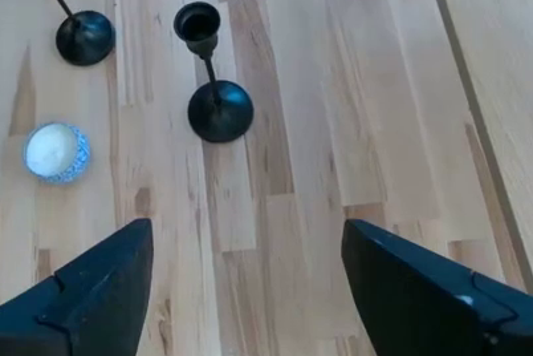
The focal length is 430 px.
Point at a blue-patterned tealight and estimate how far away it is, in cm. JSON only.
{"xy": [57, 142], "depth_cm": 43.6}
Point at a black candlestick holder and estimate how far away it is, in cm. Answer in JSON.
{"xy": [88, 32], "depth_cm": 47.7}
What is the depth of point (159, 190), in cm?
44.4
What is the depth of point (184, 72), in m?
0.477
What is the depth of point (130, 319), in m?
0.085
